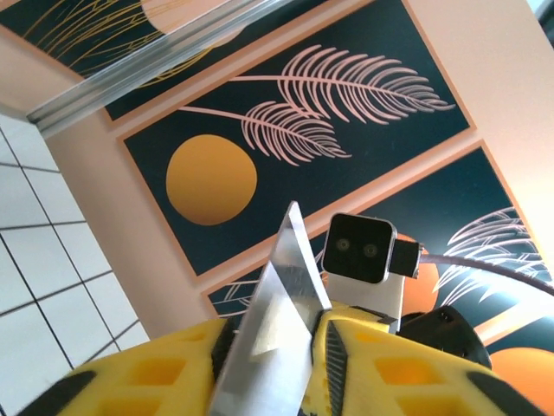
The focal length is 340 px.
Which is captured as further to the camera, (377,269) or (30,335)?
(30,335)

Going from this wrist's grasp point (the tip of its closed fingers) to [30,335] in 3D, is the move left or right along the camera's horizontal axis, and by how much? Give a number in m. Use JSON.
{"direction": "left", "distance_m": 0.281}

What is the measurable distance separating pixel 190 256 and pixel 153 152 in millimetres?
219

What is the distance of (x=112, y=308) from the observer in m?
0.555

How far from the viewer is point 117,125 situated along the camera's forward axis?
679 mm

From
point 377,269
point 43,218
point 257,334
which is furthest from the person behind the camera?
point 43,218

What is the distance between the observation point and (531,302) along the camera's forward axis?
26.43 inches

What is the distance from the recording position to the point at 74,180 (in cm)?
65.0

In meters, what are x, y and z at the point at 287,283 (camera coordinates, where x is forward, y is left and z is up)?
(0.099, -0.004, -0.021)

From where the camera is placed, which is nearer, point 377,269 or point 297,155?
point 377,269

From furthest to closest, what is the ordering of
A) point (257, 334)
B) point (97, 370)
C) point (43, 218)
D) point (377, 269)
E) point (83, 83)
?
point (83, 83), point (43, 218), point (377, 269), point (257, 334), point (97, 370)

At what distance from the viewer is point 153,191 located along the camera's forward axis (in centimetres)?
68.0

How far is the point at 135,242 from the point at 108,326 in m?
0.191

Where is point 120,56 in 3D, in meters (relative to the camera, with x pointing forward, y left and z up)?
(0.630, 0.287, 0.284)

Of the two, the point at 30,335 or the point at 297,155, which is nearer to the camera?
the point at 30,335

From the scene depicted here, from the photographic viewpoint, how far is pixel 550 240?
660 millimetres

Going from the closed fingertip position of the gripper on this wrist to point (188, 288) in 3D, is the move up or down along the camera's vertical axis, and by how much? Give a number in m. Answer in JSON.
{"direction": "down", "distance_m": 0.120}

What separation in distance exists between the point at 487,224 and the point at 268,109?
1.591 ft

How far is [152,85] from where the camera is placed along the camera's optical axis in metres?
0.678

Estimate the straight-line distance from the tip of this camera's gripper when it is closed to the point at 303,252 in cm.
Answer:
2.5

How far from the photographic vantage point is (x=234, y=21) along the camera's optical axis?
0.656 metres

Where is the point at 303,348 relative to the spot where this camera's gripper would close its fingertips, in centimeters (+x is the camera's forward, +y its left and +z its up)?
(3.2, -0.9, -1.7)

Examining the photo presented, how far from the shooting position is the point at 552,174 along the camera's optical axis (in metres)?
0.659

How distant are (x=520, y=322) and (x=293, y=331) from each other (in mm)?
762

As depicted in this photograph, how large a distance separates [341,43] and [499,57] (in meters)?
0.307

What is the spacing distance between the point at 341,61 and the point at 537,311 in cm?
62.7

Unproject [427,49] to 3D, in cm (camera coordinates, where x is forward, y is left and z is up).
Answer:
(66.3, -29.6, 31.2)
